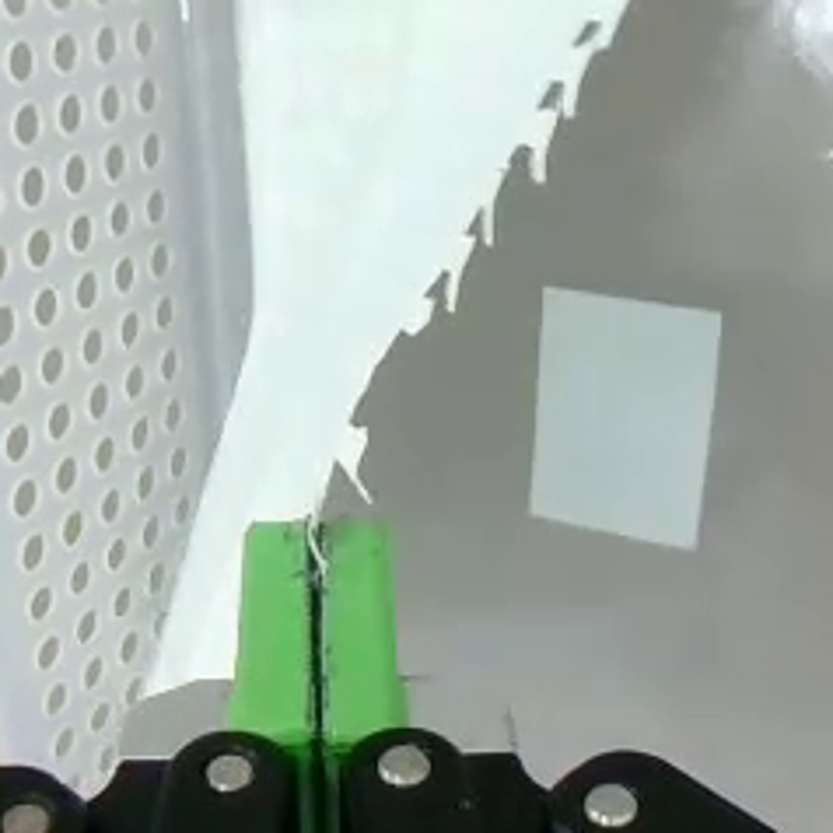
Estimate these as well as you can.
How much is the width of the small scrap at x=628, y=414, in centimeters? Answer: 4 cm.
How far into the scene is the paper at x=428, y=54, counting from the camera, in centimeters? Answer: 24 cm.
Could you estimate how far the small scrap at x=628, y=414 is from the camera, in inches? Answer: 10 in.
